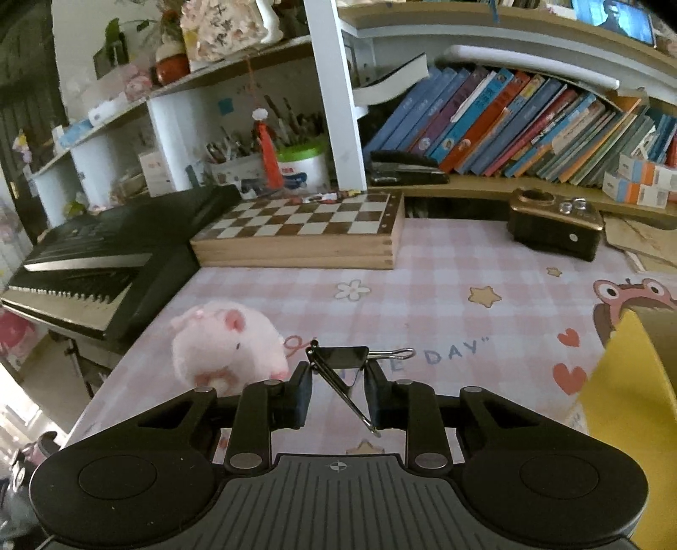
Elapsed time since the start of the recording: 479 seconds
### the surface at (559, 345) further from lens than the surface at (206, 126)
no

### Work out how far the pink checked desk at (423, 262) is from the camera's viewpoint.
approx. 36.8 centimetres

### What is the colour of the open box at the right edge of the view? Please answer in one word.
Yellow

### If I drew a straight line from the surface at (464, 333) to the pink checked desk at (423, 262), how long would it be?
approx. 12.4 centimetres

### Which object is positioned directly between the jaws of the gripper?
A metal binder clip

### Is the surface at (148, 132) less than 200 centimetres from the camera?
yes

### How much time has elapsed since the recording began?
A total of 479 seconds has elapsed since the recording began.

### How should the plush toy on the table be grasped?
Gently, around its soft body

